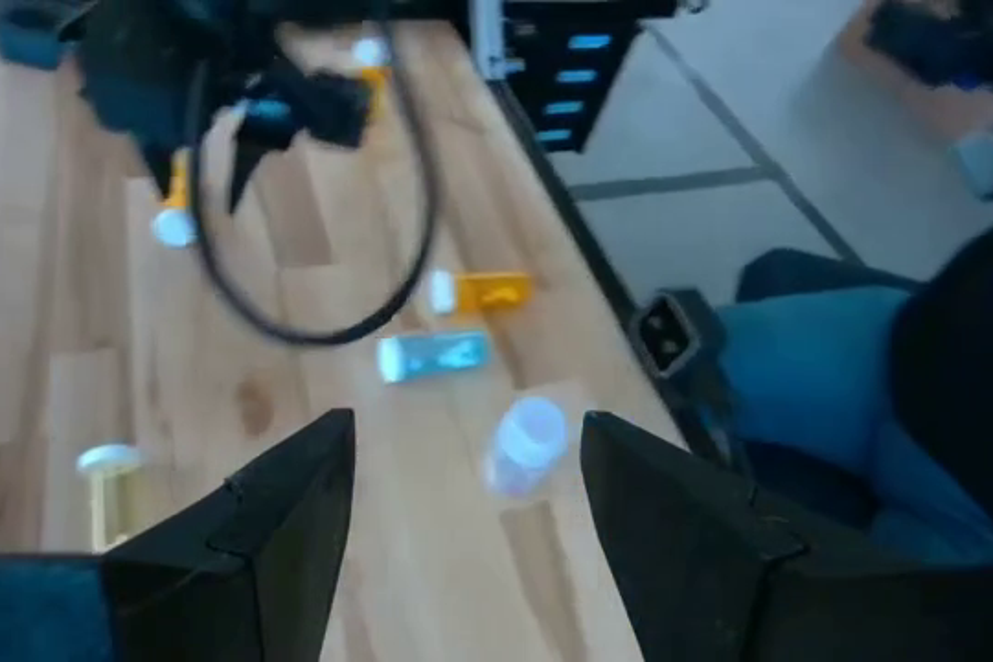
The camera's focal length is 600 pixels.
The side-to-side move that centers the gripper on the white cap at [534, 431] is 4 centimeters right.
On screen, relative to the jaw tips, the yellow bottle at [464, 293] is higher.
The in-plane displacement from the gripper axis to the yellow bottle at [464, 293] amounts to 1 centimeter right and 5 centimeters down.
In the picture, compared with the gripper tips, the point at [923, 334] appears higher.
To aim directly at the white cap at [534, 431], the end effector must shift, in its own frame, down.
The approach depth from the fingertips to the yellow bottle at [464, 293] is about 29 centimeters.
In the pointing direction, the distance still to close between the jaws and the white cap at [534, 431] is 16 centimeters.
